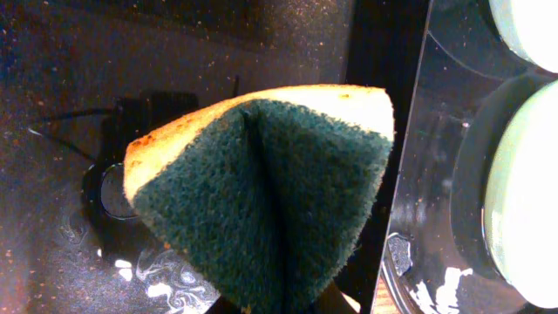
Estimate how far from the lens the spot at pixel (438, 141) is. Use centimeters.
18.0 centimeters
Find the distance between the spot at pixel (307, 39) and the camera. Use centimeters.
13.6 centimeters
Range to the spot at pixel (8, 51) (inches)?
3.7 inches
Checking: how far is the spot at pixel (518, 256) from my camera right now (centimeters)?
22.0 centimeters
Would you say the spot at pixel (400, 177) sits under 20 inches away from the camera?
Yes
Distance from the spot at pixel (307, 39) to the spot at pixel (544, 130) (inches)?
7.8 inches
